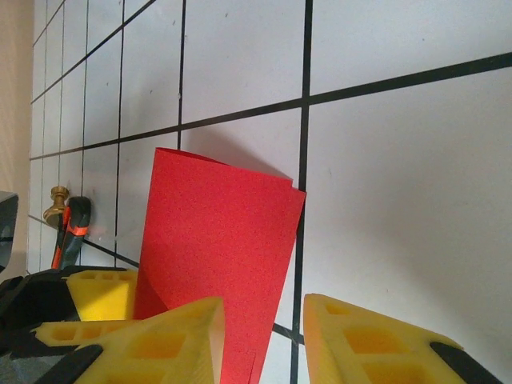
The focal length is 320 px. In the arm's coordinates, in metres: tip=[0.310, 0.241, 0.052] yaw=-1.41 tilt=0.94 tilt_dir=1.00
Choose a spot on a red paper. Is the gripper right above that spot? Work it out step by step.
Red paper: pixel (219, 231)
Where the gripper would land: (336, 291)
Gap right in the image ≈ -0.056 m
Gap up in the image ≈ 0.023 m
Image right, in the arm's axes = (cos(yaw), sin(yaw)) = (cos(-1.41), sin(-1.41)) = (0.160, -0.987)
Image up, in the arm's axes = (-sin(yaw), cos(yaw)) = (0.987, 0.160)
Move = gap right · image right + gap up · image up = -0.056 · (0.160, -0.987) + 0.023 · (0.987, 0.160) = (0.014, 0.059) m
Target = tip + move = (0.310, 0.241) + (0.014, 0.059) = (0.324, 0.300) m
Length of the move = √(0.014² + 0.059²) = 0.061 m
Lined up (within 0.02 m)? 0.061 ≥ 0.02, so no
